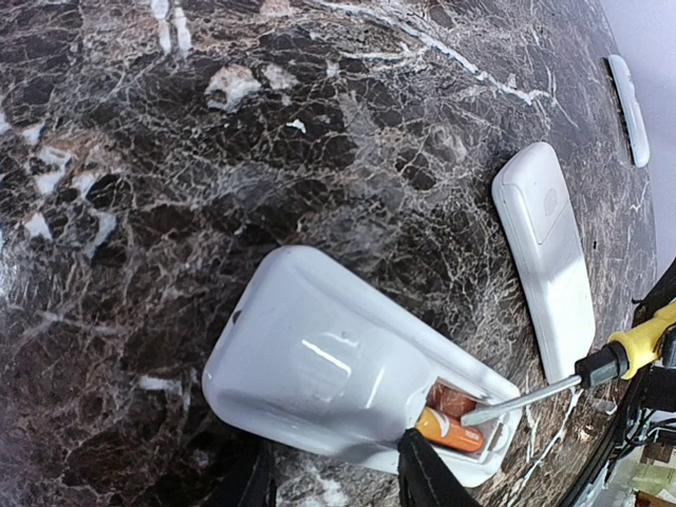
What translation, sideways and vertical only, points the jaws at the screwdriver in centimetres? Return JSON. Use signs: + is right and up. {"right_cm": 10.8, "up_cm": 1.6}
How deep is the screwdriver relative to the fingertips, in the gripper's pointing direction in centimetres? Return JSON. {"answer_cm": 1.3}
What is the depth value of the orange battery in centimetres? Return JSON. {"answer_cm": 10.5}
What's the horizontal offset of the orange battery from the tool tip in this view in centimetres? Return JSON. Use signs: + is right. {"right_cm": 3.3}
